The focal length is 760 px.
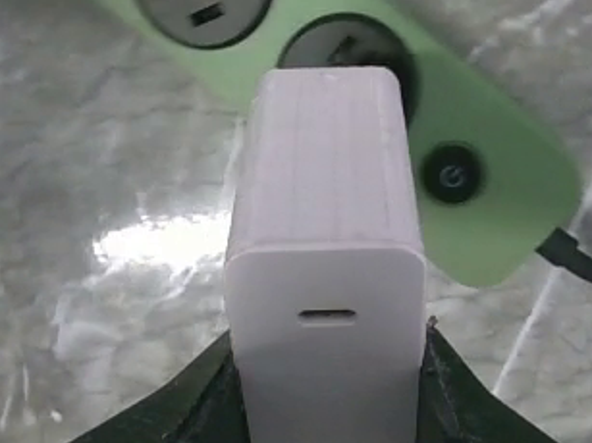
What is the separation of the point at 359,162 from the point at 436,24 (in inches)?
4.24

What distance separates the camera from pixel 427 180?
197 mm

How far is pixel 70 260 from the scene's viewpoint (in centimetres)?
25.5

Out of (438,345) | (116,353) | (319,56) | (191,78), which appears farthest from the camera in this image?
(116,353)

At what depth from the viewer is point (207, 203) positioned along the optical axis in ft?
0.790

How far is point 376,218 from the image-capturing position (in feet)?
0.354

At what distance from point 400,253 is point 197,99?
5.54 inches

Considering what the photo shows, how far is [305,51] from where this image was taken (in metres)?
0.190

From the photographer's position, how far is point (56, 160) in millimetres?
244

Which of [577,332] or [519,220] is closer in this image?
[519,220]

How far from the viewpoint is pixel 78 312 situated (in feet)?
0.858

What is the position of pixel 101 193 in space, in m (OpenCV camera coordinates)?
(-0.061, -0.009, 0.246)

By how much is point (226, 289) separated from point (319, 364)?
1.9cm

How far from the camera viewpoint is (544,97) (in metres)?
0.214

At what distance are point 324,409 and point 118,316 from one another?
0.152m

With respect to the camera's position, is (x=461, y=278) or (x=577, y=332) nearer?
(x=461, y=278)

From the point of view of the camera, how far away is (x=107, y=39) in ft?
0.753

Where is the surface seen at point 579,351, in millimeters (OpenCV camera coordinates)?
(92, 42, 237)

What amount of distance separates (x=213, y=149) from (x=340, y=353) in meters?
0.131

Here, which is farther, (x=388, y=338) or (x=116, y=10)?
(x=116, y=10)

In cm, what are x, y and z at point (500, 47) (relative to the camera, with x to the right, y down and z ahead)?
(5.8, -4.9, 21.1)

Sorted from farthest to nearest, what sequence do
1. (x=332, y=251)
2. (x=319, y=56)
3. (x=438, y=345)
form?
1. (x=319, y=56)
2. (x=438, y=345)
3. (x=332, y=251)

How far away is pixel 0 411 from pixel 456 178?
0.188 m
